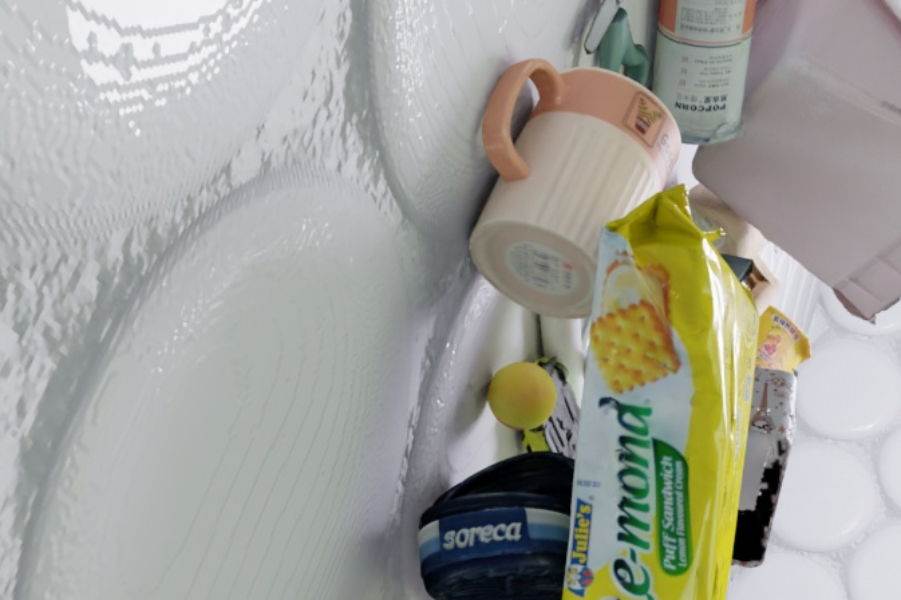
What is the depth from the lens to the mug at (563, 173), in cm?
63.5
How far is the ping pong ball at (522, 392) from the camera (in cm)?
71.8
